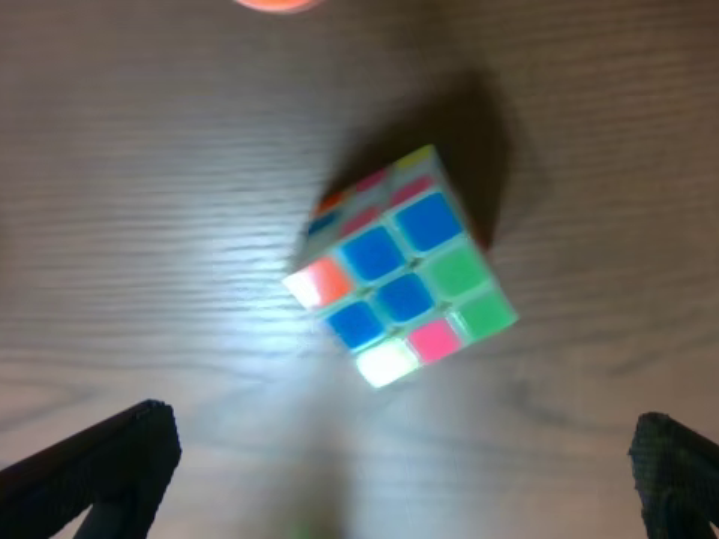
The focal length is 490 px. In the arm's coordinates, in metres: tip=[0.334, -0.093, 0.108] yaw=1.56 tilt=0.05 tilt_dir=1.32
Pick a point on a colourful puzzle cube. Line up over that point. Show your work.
Colourful puzzle cube: at (393, 277)
Going straight down, the gripper lands at: (391, 288)
Error right in the picture ≈ 0.001 m
Error up in the picture ≈ 0.004 m
Picture right, in the arm's axes = (cos(yaw), sin(yaw)) = (cos(1.56), sin(1.56)) = (0.011, 1.000)
Picture up, in the arm's axes = (-sin(yaw), cos(yaw)) = (-1.000, 0.011)
Move = error right × picture right + error up × picture up = 0.001 × (0.011, 1.000) + 0.004 × (-1.000, 0.011) = (-0.004, 0.001) m
Goal = tip + move = (0.334, -0.093) + (-0.004, 0.001) = (0.330, -0.092) m
Length of the move = √((-0.004)² + 0.001²) = 0.004 m
Already lined up (within 0.02 m)? 0.004 < 0.02, so yes
